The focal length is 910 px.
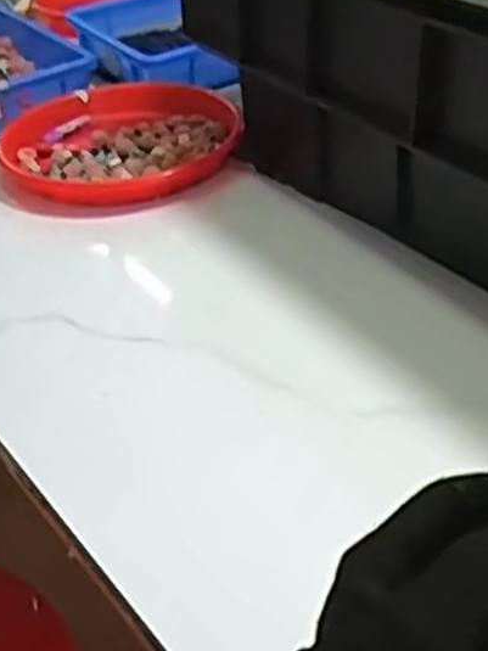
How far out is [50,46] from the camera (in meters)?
1.224

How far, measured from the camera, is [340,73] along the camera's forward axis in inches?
30.33

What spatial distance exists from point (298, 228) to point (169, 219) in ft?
0.407

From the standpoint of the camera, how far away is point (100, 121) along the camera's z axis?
3.363ft

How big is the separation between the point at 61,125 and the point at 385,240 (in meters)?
0.410

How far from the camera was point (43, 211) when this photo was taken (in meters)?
0.909

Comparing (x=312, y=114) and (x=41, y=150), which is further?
(x=41, y=150)

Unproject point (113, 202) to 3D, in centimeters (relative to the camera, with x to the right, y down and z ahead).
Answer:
(-12.9, -12.1, 90.0)

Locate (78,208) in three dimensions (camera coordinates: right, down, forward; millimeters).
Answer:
(-164, -115, 899)

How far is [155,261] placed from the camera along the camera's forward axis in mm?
808

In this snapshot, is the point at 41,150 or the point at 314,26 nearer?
the point at 314,26

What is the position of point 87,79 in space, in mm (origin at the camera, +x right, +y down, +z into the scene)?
(-187, -291, 1090)

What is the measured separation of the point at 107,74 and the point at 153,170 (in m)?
0.258

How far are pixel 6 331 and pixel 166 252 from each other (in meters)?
0.165

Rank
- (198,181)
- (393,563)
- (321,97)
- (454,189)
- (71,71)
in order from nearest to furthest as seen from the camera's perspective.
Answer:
(393,563), (454,189), (321,97), (198,181), (71,71)

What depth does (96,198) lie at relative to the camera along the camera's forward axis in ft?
2.962

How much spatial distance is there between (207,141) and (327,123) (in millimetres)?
191

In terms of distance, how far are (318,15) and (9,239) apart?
0.348 m

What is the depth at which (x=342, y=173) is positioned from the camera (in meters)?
0.848

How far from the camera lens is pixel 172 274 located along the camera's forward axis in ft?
2.594

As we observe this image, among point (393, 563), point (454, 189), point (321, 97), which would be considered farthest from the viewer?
point (321, 97)

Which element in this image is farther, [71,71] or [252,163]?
[71,71]

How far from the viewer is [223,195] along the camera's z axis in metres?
0.896
